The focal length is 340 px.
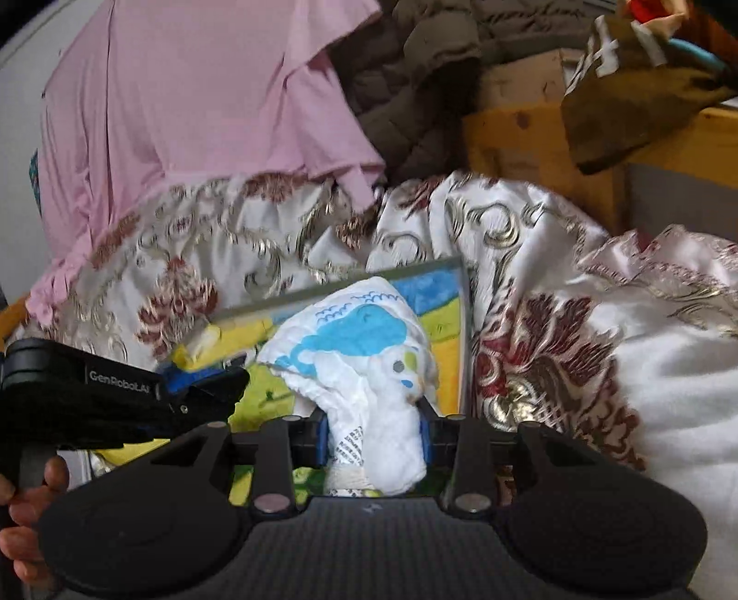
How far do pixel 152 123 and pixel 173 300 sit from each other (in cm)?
63.3

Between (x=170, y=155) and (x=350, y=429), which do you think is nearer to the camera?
(x=350, y=429)

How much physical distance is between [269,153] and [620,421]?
35.24 inches

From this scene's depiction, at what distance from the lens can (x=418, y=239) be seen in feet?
1.21

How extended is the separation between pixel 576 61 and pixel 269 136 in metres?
0.75

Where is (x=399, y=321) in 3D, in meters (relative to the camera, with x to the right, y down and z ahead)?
(0.011, 0.000, 0.146)

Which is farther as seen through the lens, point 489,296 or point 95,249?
point 95,249

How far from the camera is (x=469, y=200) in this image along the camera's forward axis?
1.040 ft

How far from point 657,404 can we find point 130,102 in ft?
3.88

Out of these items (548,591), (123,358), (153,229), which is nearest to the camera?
(548,591)

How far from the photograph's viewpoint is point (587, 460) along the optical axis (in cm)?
6.6

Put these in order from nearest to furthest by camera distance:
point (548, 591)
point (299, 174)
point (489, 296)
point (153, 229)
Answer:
point (548, 591) < point (489, 296) < point (153, 229) < point (299, 174)

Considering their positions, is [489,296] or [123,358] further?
[123,358]

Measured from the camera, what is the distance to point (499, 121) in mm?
372

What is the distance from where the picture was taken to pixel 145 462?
2.40 inches

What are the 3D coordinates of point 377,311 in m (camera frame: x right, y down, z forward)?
(0.002, -0.004, 0.148)

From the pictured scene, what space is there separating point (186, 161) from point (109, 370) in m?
0.86

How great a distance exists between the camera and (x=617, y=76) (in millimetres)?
157

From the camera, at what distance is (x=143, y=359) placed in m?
0.42

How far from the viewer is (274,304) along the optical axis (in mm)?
391

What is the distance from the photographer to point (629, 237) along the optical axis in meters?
0.21

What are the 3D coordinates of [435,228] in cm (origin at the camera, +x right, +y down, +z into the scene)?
(7.0, -10.4, 37.1)

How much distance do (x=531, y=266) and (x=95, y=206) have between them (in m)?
1.10
